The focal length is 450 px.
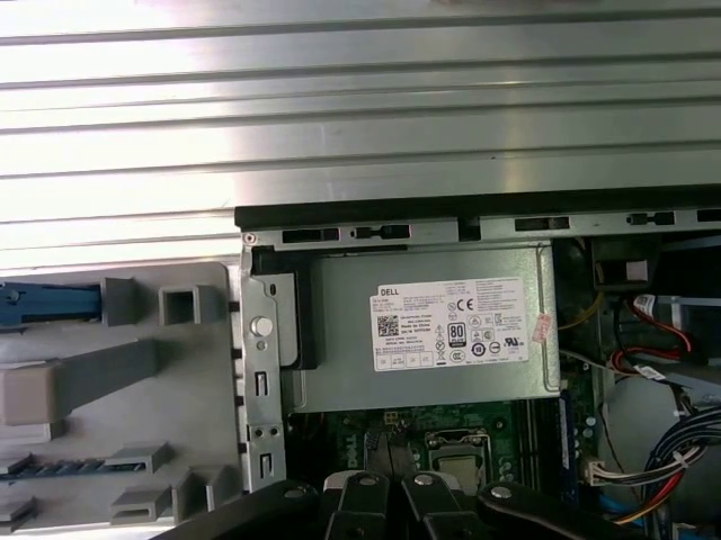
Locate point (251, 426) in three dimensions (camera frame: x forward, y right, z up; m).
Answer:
(0.205, -0.050, -0.070)

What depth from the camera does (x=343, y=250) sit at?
216 millimetres

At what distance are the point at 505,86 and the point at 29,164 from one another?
1.363ft

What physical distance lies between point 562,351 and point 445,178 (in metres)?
0.173

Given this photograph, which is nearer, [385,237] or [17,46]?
[385,237]

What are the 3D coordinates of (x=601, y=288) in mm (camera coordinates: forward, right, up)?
(227, 123, -7)

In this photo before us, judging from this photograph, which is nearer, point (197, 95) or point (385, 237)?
point (385, 237)

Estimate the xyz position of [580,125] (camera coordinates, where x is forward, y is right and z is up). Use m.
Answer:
(0.387, 0.193, 0.131)

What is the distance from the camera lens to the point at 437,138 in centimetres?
38.4

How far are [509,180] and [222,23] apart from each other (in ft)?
0.930

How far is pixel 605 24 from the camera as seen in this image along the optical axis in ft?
1.277

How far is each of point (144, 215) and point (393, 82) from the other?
0.242m

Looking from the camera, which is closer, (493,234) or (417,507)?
(417,507)

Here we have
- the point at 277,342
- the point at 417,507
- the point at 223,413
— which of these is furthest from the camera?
the point at 223,413

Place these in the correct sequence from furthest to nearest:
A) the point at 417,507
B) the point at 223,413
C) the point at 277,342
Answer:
the point at 223,413 → the point at 277,342 → the point at 417,507

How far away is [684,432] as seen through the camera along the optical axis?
31.3 cm

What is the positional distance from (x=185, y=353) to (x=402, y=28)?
0.335 meters

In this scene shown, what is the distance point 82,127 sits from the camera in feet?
1.241

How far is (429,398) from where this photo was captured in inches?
8.68

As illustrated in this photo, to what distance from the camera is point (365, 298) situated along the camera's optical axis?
220 mm

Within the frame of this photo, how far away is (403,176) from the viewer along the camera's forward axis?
1.256 feet

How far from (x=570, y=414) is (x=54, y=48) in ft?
1.700

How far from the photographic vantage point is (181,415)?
14.47 inches
